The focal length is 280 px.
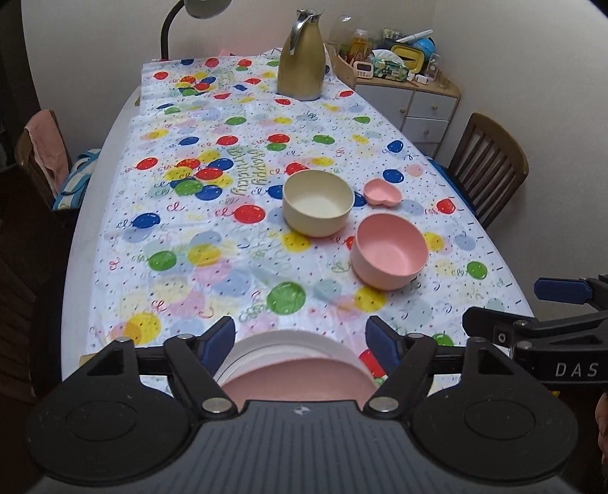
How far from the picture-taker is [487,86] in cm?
87.6

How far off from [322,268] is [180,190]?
0.953 feet

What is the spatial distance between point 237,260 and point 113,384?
34.4 centimetres

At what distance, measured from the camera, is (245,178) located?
0.509 m

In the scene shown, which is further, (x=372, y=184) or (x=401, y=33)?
(x=401, y=33)

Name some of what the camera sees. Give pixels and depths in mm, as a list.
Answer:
- gold jug (301,64): 665 mm
- white plate (281,340): 310 mm
- cream bowl (317,201): 475 mm
- pink bowl (389,250): 437 mm
- balloon tablecloth (213,243): 415 mm
- pink plate (300,376): 285 mm

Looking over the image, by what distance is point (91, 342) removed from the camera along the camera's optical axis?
0.294 metres

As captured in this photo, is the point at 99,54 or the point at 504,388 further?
the point at 99,54

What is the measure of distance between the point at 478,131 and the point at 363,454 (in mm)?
1373

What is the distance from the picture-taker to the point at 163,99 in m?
0.699

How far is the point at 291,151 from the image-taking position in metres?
0.573

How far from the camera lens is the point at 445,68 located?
1054 millimetres

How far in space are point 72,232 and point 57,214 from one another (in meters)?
0.101

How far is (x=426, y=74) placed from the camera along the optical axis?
105.8 centimetres

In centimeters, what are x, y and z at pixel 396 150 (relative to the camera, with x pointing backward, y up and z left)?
(-62.9, 24.8, -23.3)

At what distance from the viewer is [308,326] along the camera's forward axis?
1.161 feet

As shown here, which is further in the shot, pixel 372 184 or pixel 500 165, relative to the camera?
pixel 500 165

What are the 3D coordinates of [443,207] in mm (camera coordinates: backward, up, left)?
(-525, 93, -293)
